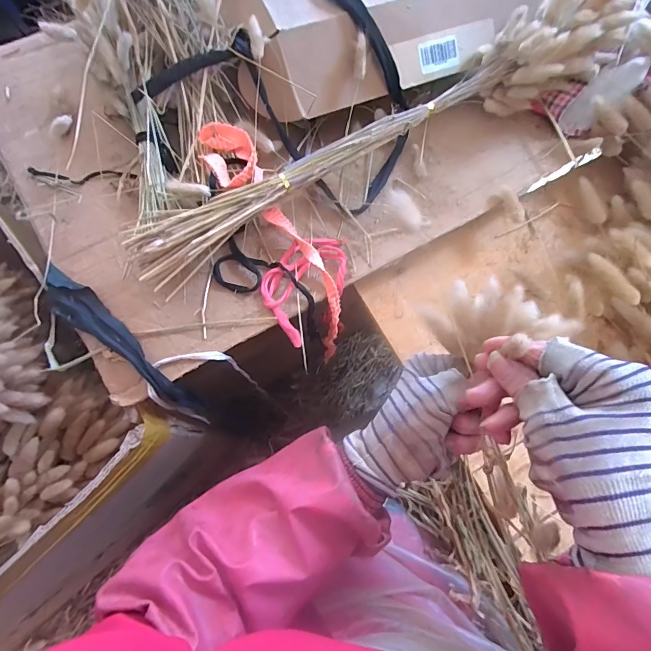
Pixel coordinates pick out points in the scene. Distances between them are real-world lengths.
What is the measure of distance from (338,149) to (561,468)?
0.33m

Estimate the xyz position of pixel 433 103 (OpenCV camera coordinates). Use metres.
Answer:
(0.112, -0.230, 0.412)

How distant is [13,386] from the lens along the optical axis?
1.264 ft

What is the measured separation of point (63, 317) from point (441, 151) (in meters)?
0.45

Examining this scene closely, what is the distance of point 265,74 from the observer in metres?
0.40

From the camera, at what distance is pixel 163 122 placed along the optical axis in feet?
1.39

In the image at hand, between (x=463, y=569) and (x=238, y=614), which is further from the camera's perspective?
(x=463, y=569)

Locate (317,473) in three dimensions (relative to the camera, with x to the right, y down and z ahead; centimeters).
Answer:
(-0.6, 11.1, 29.8)

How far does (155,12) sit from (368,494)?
1.648ft

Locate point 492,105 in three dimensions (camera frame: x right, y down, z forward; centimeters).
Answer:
(19.4, -25.4, 45.9)

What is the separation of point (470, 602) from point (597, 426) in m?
0.24

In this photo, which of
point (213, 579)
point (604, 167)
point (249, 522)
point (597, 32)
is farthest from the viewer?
point (604, 167)

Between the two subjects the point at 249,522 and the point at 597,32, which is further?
the point at 597,32

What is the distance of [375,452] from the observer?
11.54 inches

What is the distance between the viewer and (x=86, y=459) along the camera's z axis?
423 millimetres

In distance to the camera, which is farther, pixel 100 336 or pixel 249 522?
pixel 100 336

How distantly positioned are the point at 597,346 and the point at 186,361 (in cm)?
42.8

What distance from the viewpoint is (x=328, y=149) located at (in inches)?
15.30

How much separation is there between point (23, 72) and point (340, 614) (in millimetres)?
656

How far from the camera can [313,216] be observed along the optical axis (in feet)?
1.42

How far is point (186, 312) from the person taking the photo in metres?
0.39

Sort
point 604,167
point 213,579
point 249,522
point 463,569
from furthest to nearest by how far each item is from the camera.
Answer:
point 604,167
point 463,569
point 249,522
point 213,579

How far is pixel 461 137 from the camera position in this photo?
47.2cm
